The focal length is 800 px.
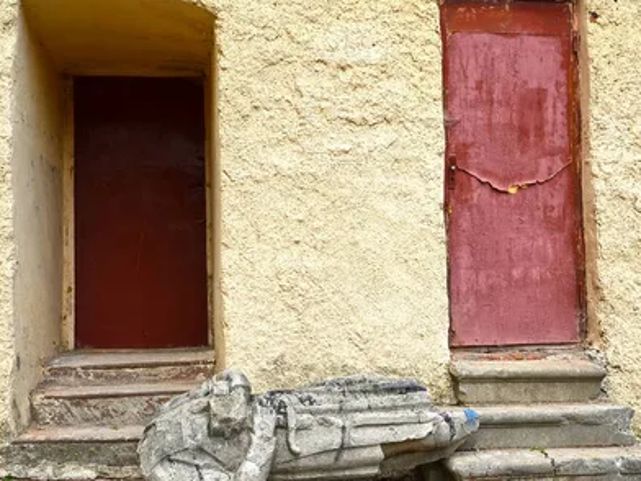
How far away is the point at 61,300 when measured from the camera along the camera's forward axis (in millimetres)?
4880

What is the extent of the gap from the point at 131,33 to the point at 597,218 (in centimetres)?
267

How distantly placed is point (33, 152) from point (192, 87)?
129 centimetres

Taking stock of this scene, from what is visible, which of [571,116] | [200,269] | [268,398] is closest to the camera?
[268,398]

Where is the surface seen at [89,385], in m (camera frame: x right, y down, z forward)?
(-1.20, 0.75, 4.22)

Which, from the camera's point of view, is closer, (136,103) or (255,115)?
(255,115)

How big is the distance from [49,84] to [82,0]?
2.81ft

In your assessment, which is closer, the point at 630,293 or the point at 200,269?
the point at 630,293

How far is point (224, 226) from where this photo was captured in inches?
149

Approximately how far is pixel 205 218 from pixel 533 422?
2470 millimetres

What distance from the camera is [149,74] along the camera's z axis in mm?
5137

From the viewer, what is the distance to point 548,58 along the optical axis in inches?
161

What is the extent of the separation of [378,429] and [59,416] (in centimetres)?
162

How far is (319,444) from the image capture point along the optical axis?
3349mm

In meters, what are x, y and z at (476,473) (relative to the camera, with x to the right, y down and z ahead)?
(0.67, 0.99, 3.39)

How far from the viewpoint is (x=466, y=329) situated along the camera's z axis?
3986mm

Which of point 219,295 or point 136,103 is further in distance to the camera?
point 136,103

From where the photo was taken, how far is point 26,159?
405 centimetres

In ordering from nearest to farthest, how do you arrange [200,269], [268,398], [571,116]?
1. [268,398]
2. [571,116]
3. [200,269]

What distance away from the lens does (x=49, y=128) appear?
184 inches

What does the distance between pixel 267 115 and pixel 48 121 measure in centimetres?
152

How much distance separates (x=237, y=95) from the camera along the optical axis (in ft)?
12.5

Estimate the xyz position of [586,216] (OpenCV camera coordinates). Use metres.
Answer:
(1.35, -0.12, 4.02)
